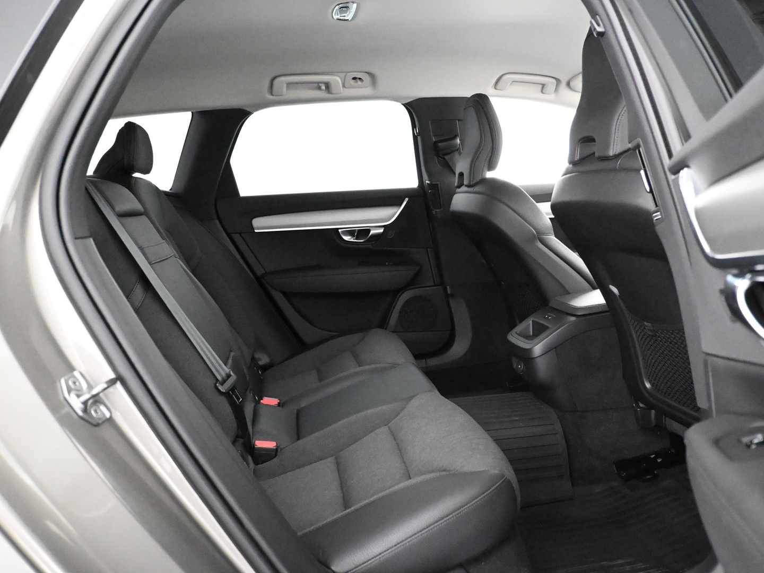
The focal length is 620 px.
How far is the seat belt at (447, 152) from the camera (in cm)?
209.2
